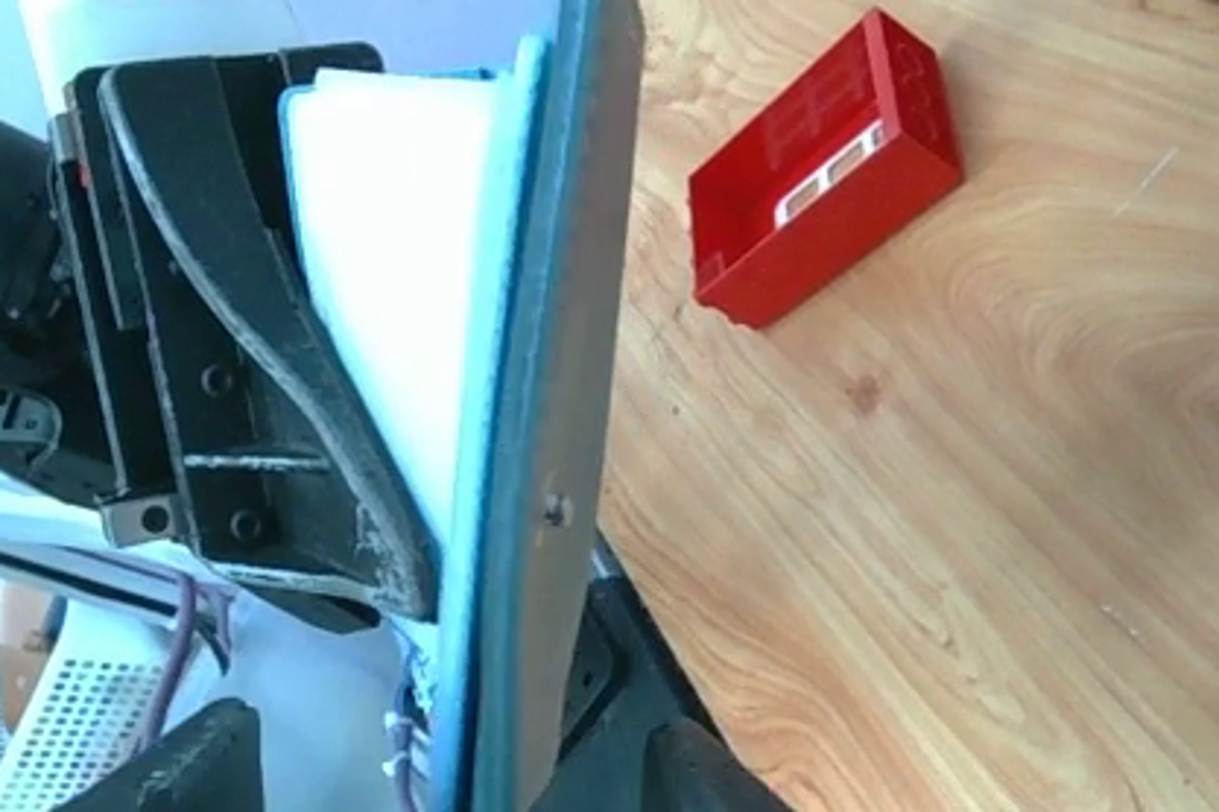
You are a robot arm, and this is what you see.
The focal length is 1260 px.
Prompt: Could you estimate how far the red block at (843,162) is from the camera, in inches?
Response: 17.3 in

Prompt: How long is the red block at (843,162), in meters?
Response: 0.110 m

